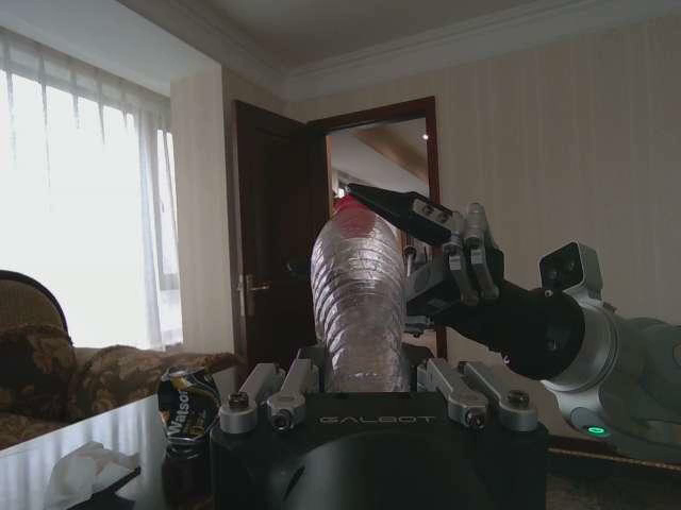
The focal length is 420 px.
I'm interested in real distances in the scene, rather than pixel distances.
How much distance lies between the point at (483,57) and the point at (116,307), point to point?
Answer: 2.78 meters
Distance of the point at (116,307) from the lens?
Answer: 2.73 meters
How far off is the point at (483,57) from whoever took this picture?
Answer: 2.49 meters
